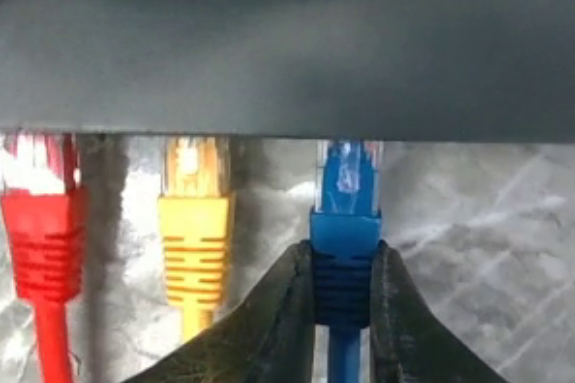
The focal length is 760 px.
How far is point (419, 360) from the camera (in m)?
0.089
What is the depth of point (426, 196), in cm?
15.7
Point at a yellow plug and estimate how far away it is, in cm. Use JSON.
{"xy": [196, 202], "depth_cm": 14.1}
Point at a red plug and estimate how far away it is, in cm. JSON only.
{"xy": [41, 192], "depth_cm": 13.9}
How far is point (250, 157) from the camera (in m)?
0.155
